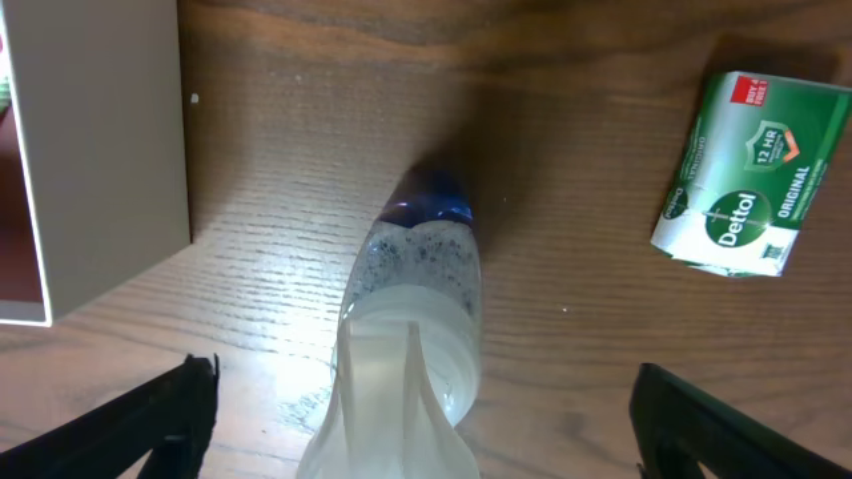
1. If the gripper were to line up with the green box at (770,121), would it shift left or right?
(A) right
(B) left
(A)
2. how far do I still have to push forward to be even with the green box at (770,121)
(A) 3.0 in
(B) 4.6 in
(B)
